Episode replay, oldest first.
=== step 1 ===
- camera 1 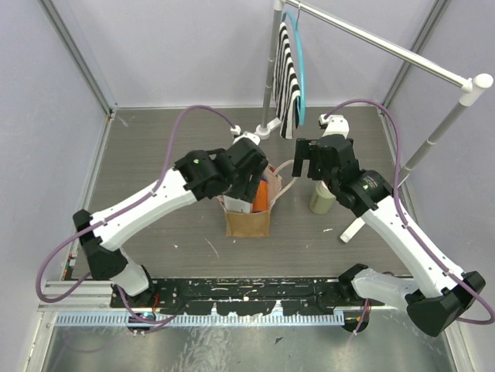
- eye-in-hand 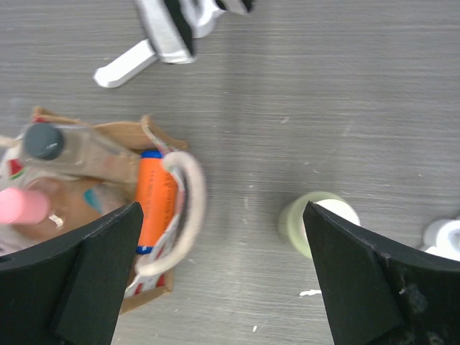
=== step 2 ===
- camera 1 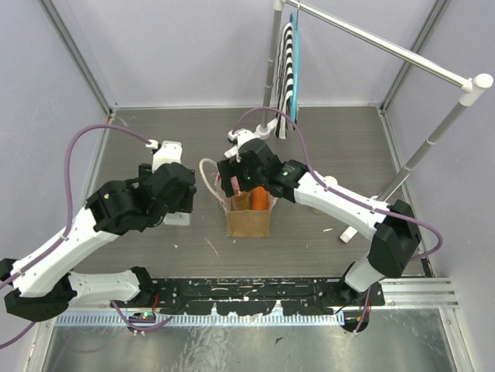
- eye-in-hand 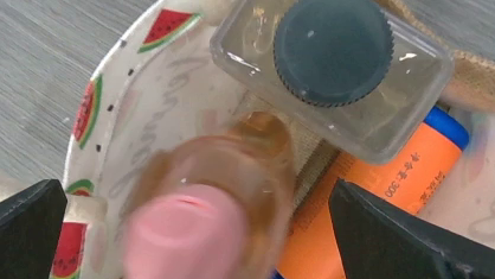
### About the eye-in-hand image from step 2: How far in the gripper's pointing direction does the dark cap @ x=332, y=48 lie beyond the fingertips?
About 2.3cm.

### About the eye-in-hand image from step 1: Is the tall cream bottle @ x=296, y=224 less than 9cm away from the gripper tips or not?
no

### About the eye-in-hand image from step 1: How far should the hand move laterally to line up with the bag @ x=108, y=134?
Maybe 12.8cm to the left.

